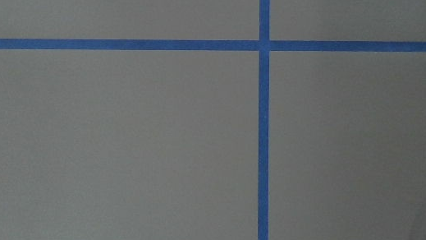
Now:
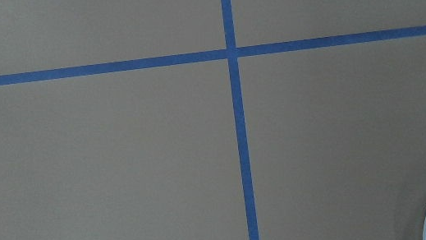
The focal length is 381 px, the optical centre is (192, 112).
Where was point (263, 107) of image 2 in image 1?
[290, 106]
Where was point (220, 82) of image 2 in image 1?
[248, 74]
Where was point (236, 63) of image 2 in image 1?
[267, 57]
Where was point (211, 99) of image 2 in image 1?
[236, 91]
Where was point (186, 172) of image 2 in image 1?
[201, 164]
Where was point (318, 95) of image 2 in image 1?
[348, 101]
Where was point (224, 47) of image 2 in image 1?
[257, 38]
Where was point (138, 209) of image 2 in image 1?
[146, 196]
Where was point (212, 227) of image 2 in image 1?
[220, 224]
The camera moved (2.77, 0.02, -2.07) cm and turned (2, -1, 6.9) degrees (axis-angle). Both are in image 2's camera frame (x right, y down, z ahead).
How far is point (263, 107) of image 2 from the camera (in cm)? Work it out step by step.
Match in image 1: (290, 106)
Lens distortion: small
Corrected for the turn = (290, 106) rotated by (-2, 1, -6.9) degrees = (296, 107)
Parallax in x = 296 - 263 = 33 px
Pixels from centre = 296 - 192 = 104 px
Depth = (focal length * move right - pixels from centre * move ahead) / parallax = (381 * 2.77 - 104 * (-2.07)) / 33 = (1055.37 - (-215.28)) / 33 = 1270.65 / 33 = 38.5 cm
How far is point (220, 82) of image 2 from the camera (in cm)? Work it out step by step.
Match in image 1: (248, 74)
Lens distortion: small
Corrected for the turn = (248, 74) rotated by (-2, 1, -6.9) degrees = (250, 80)
Parallax in x = 250 - 220 = 30 px
Pixels from centre = 250 - 192 = 58 px
Depth = (focal length * move right - pixels from centre * move ahead) / parallax = (381 * 2.77 - 58 * (-2.07)) / 30 = (1055.37 - (-120.06)) / 30 = 1175.43 / 30 = 39.2 cm
